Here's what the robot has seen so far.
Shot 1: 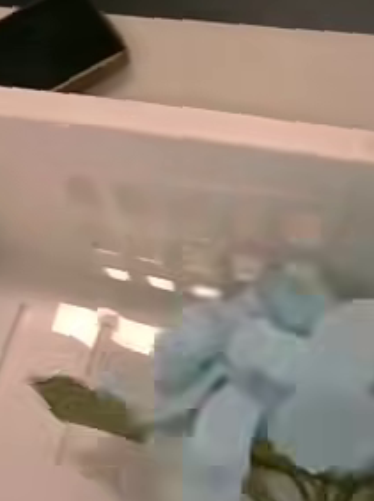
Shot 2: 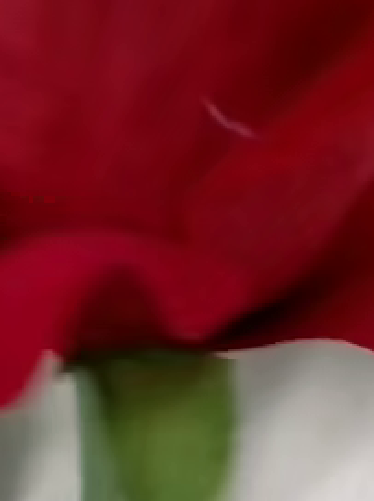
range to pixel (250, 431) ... 0.111 m
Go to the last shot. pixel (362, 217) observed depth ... 0.103 m
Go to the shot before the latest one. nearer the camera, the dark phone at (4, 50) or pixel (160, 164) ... pixel (160, 164)
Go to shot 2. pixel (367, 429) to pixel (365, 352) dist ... 0.012 m
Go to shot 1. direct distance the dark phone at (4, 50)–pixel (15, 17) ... 0.030 m
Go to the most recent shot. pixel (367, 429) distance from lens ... 0.108 m
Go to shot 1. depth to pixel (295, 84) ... 0.423 m
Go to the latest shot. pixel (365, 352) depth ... 0.109 m
